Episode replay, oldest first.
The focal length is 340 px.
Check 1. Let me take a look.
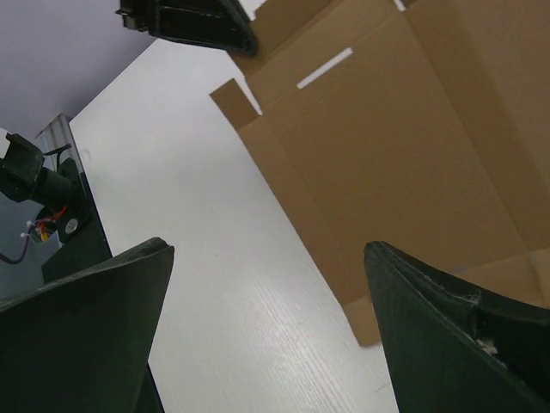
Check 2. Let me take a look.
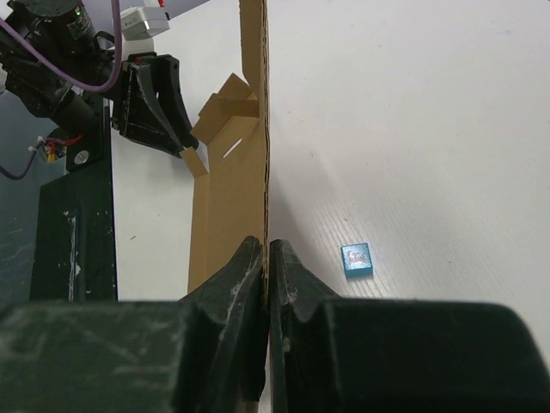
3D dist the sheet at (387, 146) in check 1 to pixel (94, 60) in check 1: 78cm
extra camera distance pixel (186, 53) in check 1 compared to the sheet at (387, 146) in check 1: 42cm
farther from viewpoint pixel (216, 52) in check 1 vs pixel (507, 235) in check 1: pixel (216, 52) in check 1
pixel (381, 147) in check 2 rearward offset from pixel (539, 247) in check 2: 10cm
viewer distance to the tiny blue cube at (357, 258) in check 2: 35cm
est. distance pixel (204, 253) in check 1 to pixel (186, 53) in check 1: 45cm
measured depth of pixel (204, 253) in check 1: 44cm
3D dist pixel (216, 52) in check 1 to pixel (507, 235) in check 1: 57cm
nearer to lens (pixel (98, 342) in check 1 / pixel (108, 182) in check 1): pixel (98, 342) in check 1
